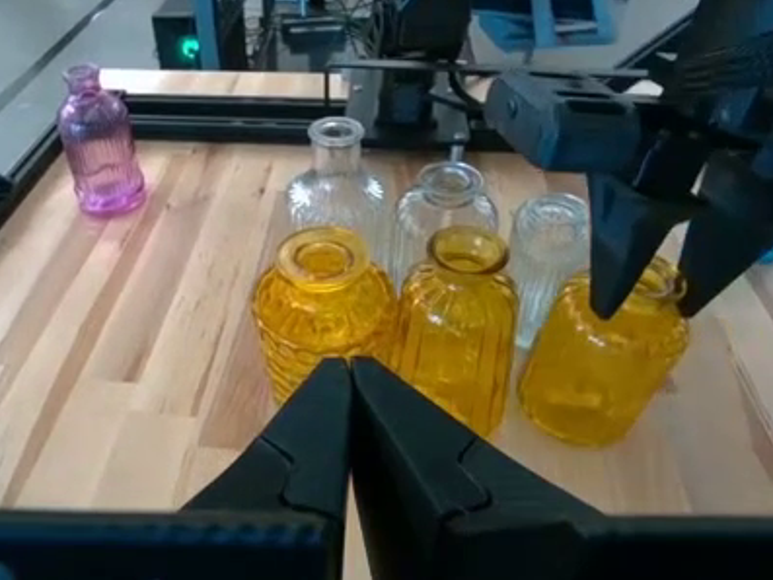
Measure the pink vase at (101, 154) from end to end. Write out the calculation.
True size ≈ 13.0 cm
Edge pixels: (80, 67), (116, 213)
Size in the image = √((116 - 80)² + (213 - 67)²) = 150 px
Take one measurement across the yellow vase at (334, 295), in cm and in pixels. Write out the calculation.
True size ≈ 6.5 cm
Edge pixels: (260, 333), (380, 272)
Size in the image = √((380 - 260)² + (333 - 272)²) = 135 px
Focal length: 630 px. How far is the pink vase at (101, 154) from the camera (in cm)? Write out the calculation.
Distance = focal length × true size / size in the image = 630 × 13.0 / 150 = 54.6 cm
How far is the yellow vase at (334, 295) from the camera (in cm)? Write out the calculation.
Distance = focal length × true size / size in the image = 630 × 6.5 / 135 = 30.3 cm
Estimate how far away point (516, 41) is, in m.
2.111
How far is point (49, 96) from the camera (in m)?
2.881
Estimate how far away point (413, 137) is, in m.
0.643
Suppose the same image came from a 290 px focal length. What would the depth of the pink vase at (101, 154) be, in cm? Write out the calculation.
Distance = focal length × true size / size in the image = 290 × 13.0 / 150 = 25.1 cm
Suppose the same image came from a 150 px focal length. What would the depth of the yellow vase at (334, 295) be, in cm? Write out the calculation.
Distance = focal length × true size / size in the image = 150 × 6.5 / 135 = 7.2 cm
